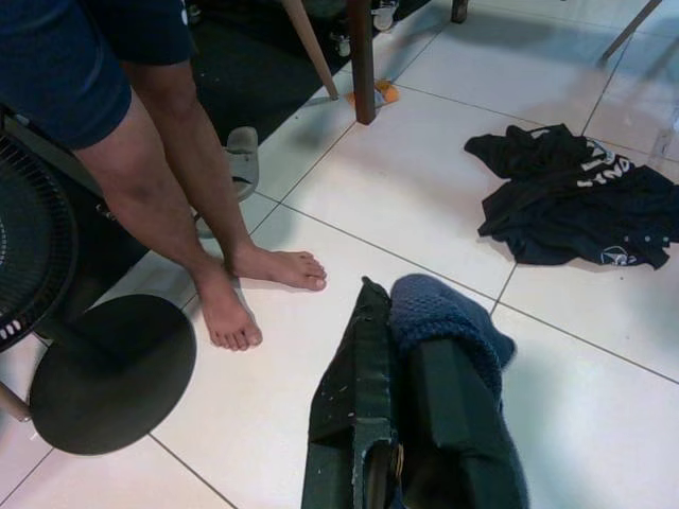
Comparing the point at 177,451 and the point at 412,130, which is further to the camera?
the point at 412,130

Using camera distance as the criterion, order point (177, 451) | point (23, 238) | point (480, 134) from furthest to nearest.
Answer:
point (480, 134) → point (177, 451) → point (23, 238)

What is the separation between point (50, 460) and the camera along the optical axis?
0.722 m

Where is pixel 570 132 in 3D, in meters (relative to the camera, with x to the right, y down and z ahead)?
(0.554, -0.297, 1.044)

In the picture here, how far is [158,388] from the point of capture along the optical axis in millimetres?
759

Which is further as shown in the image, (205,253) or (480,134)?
(480,134)

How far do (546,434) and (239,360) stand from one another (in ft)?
1.754

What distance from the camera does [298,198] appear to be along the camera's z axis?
39.73 inches

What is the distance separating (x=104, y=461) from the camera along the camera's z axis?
0.713 metres

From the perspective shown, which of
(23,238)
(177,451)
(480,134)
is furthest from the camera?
(480,134)

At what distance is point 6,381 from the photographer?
0.802 metres

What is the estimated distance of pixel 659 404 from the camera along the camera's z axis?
0.677m

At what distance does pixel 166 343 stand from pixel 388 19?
1167mm

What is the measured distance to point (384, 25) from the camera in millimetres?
1366

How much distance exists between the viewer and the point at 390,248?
90.9 centimetres

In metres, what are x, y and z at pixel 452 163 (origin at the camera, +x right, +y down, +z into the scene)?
(0.264, -0.217, 1.041)

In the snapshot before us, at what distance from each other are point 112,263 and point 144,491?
470 mm

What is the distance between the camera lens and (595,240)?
0.836 m

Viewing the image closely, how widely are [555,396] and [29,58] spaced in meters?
0.824

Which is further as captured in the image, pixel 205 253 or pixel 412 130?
pixel 412 130

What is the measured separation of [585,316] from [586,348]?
0.209ft

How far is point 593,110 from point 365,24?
24.83 inches

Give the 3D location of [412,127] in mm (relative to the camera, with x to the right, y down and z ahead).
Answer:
(180, -329, 1123)
